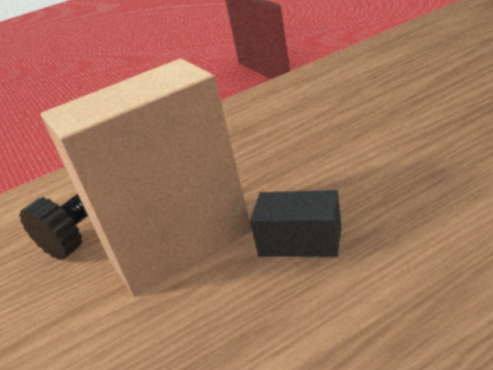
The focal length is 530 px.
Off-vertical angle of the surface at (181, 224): 0 deg
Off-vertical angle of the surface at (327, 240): 0 deg
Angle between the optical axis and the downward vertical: 57 deg
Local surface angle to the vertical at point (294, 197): 90 deg
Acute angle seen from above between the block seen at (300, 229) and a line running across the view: 13 deg
